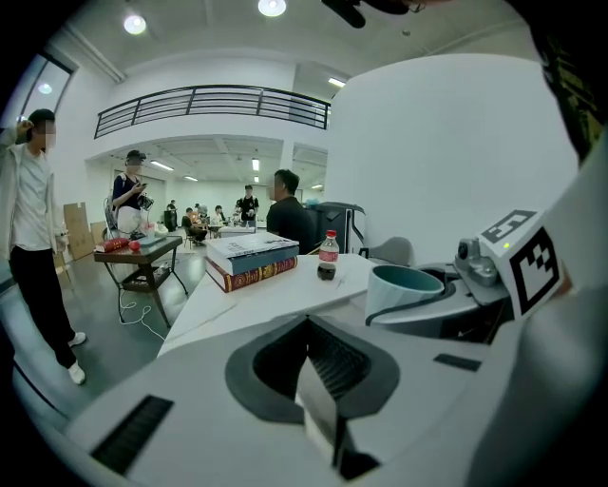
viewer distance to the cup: 10 cm
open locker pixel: not found
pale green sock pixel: can't see any pale green sock
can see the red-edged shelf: no
